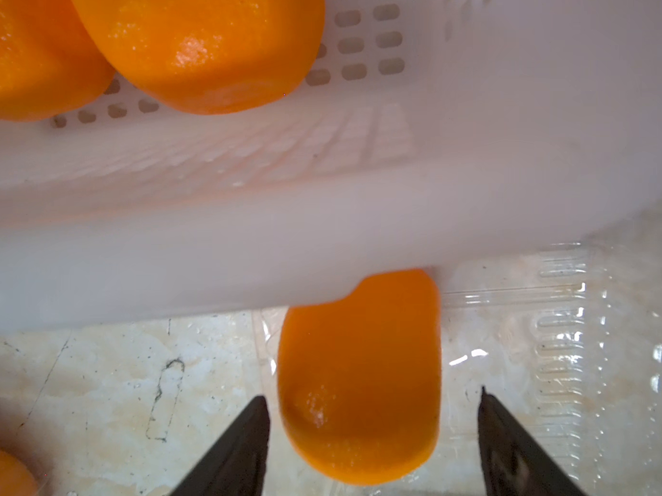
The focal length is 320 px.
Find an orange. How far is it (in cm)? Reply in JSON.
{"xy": [357, 356], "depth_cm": 10.9}
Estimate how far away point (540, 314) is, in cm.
16.1
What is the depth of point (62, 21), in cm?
10.3
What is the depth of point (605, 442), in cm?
17.2
